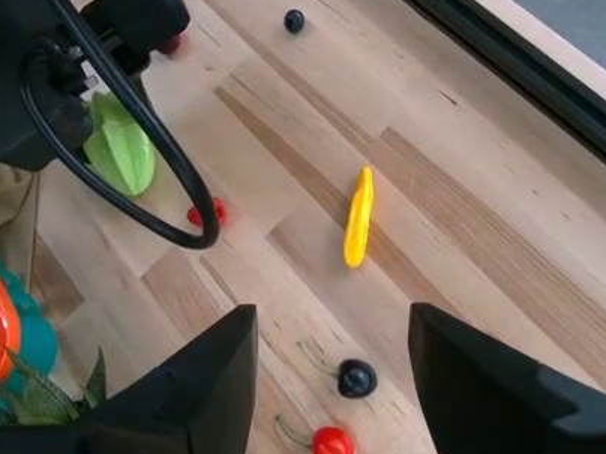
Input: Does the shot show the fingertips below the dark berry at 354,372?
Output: No.
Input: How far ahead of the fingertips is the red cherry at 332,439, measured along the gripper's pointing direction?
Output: Approx. 5.4 inches.
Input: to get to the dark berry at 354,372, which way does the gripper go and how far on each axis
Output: Right: 1.0 inches; down: 4.7 inches; forward: 5.8 inches.
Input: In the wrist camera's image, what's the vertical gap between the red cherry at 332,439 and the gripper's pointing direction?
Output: Down: 6.4 inches.
